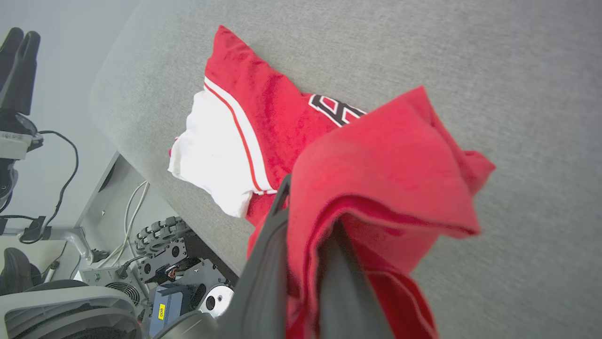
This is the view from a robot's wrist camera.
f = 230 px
Is it more than 0.3 m from the camera to pixel (502, 199)? (Y/N) N
How much is the distance from pixel (175, 50) to pixel (397, 84) in metres? Around 0.341 m
Find the depth of pixel (397, 84). [metres] Around 0.194 m
checking depth order, pixel (392, 34) or pixel (475, 60) nearer the camera? Pixel (475, 60)
